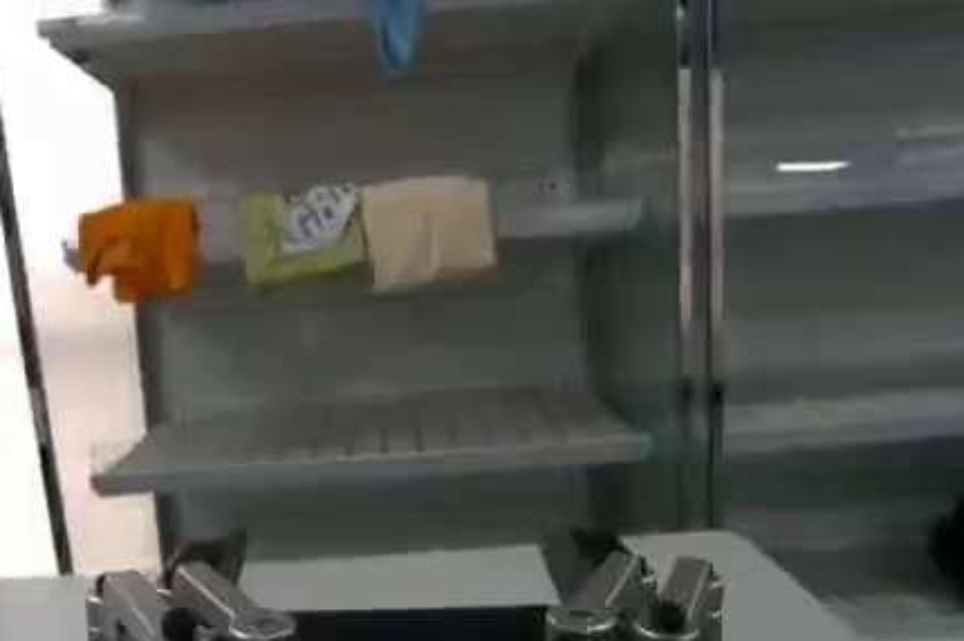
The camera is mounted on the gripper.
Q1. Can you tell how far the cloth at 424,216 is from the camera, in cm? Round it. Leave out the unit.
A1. 112

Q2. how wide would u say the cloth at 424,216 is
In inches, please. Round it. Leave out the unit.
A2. 7

